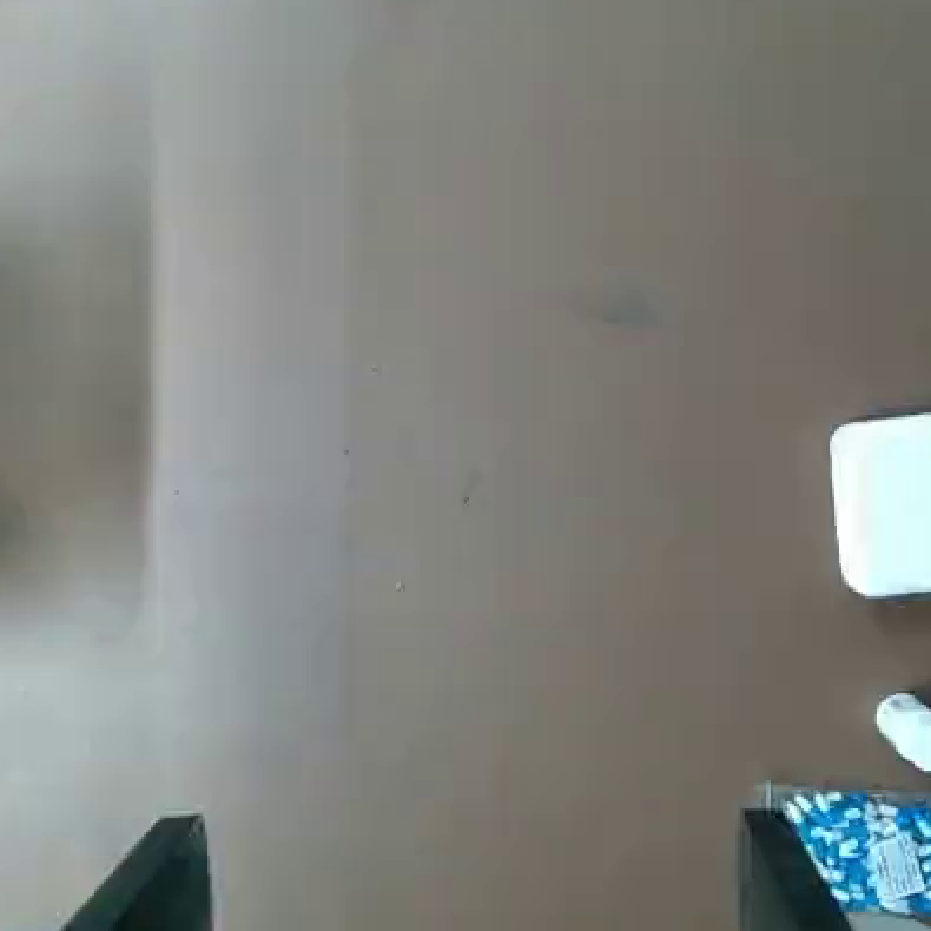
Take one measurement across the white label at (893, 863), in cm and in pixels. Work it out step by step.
Actual span ≈ 4.1 cm
Edges: (887, 840), (904, 899)
Apparent span = √((904 − 887)² + (899 − 840)²) = 61 px
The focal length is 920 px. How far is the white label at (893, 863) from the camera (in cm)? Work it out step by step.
Distance from the camera = focal length × actual span ÷ apparent span = 920 × 4.1 ÷ 61 = 61.8 cm
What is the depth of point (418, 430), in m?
0.590
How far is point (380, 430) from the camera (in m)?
0.591
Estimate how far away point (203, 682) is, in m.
0.614
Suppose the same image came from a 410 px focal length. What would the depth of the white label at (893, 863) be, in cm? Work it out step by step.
Distance from the camera = focal length × actual span ÷ apparent span = 410 × 4.1 ÷ 61 = 27.6 cm
